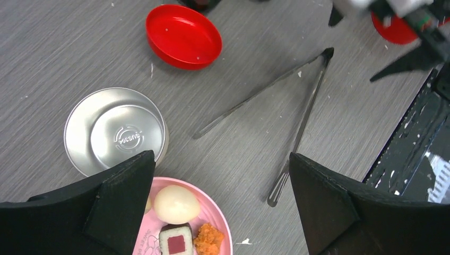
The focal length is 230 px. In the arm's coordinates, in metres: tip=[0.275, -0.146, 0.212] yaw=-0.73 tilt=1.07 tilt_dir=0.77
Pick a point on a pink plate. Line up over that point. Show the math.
Pink plate: pixel (149, 226)
Where the gripper would land: (206, 165)
Gap right in the image ~ -0.077 m
Gap up in the image ~ -0.082 m
Image right, in the arm's axes = (cos(yaw), sin(yaw)) = (cos(-0.73), sin(-0.73)) = (0.745, -0.667)
Image up, in the arm's axes = (-sin(yaw), cos(yaw)) = (0.667, 0.745)
Move = gap right * image right + gap up * image up = -0.077 * (0.745, -0.667) + (-0.082) * (0.667, 0.745) = (-0.112, -0.010) m
Target = tip + move = (0.275, -0.146) + (-0.112, -0.010) = (0.163, -0.156) m
Length of the move = sqrt((-0.112)**2 + (-0.010)**2) = 0.112 m
Lined up already (within 0.02 m)? 0.112 >= 0.02, so no
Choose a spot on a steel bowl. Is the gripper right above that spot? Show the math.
Steel bowl: pixel (116, 127)
Where the gripper would land: (206, 165)
Gap right in the image ~ -0.128 m
Gap up in the image ~ 0.052 m
Image right, in the arm's axes = (cos(yaw), sin(yaw)) = (cos(-0.73), sin(-0.73)) = (0.745, -0.667)
Image up, in the arm's axes = (-sin(yaw), cos(yaw)) = (0.667, 0.745)
Move = gap right * image right + gap up * image up = -0.128 * (0.745, -0.667) + 0.052 * (0.667, 0.745) = (-0.061, 0.124) m
Target = tip + move = (0.275, -0.146) + (-0.061, 0.124) = (0.214, -0.022) m
Length of the move = sqrt((-0.061)**2 + 0.124**2) = 0.138 m
Lined up (within 0.02 m)? 0.138 >= 0.02, so no
